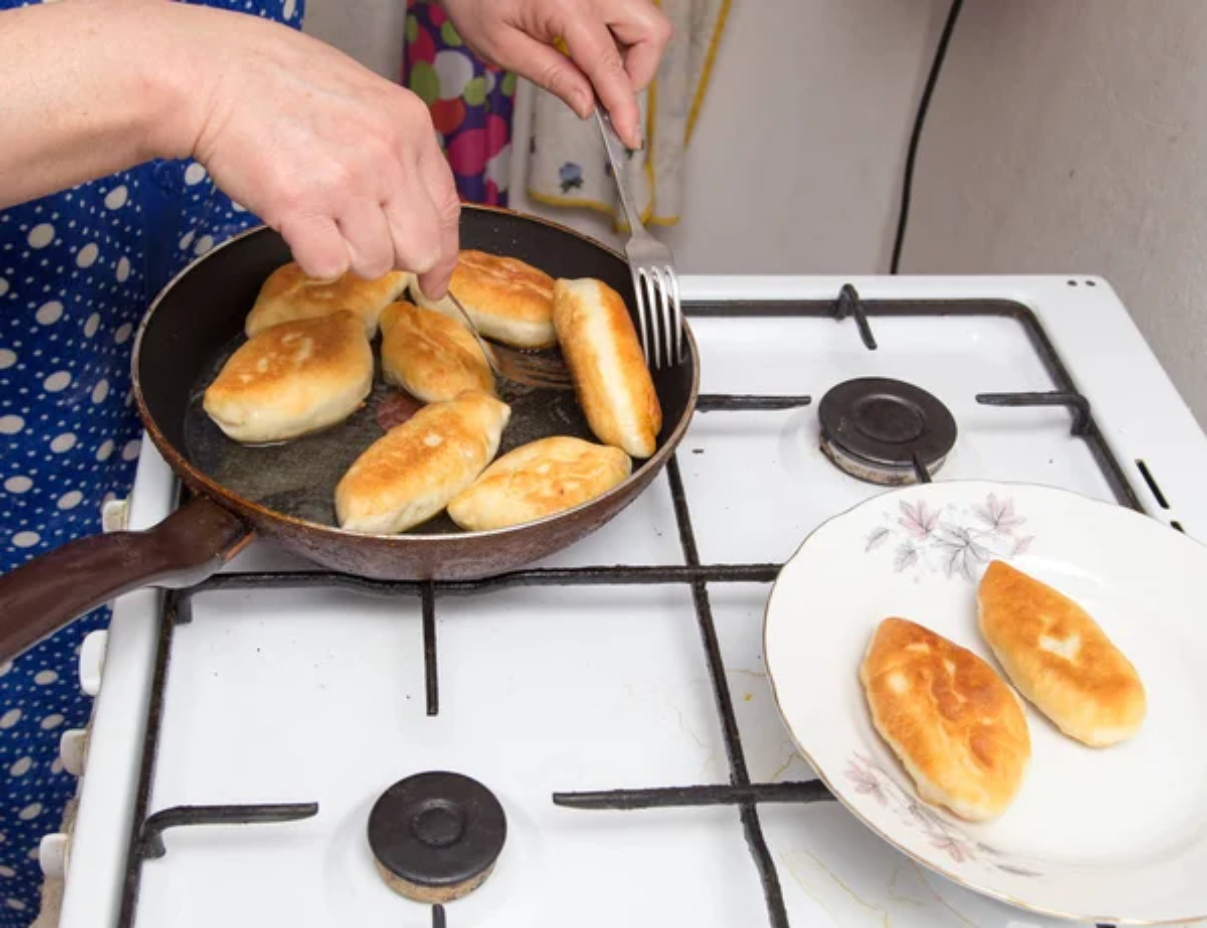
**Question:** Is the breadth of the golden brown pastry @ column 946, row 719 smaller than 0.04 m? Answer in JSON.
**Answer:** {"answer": false}

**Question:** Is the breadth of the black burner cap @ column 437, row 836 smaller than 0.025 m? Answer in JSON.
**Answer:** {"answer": false}

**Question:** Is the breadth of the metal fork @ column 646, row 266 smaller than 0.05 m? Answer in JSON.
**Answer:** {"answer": true}

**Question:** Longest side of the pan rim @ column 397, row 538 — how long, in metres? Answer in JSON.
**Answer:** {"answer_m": 0.254}

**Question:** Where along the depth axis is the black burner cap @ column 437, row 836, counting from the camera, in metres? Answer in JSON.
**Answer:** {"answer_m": 0.834}

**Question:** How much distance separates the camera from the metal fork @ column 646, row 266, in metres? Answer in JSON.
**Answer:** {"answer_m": 1.063}

